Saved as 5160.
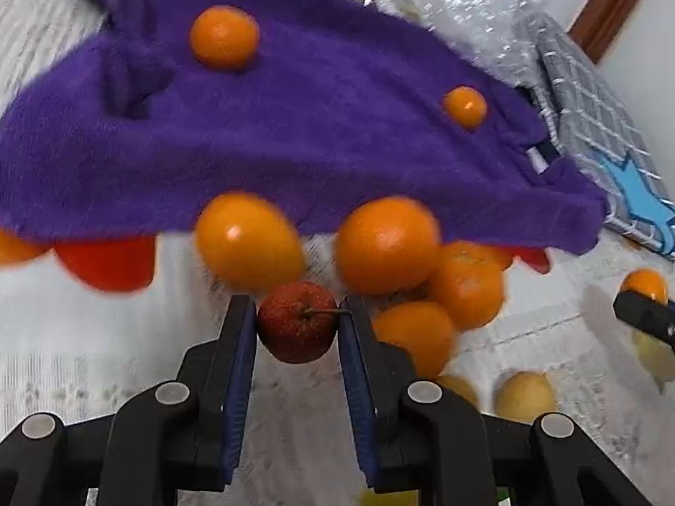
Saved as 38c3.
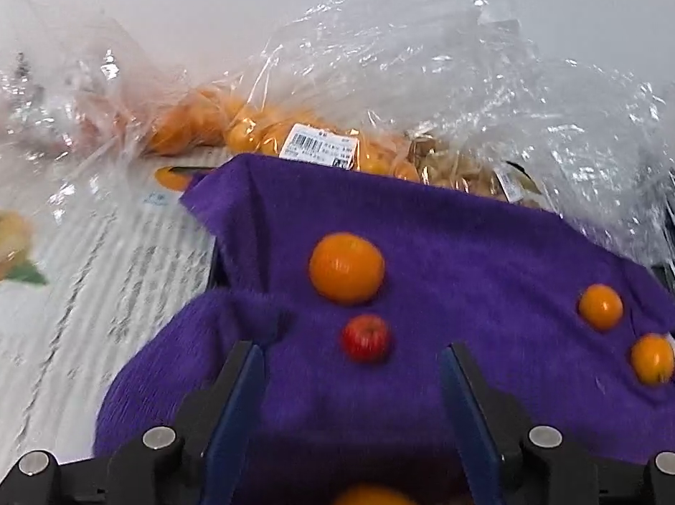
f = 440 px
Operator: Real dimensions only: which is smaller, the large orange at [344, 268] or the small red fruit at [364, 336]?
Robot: the small red fruit
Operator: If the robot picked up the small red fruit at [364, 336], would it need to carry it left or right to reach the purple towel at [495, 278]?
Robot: right
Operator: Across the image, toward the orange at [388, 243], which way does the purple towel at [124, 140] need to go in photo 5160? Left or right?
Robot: right
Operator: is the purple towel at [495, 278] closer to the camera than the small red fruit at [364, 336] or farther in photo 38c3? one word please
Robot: farther
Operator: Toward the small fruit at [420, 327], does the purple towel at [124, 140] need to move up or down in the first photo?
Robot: down
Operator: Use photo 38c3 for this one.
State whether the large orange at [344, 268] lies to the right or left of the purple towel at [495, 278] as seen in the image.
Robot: left
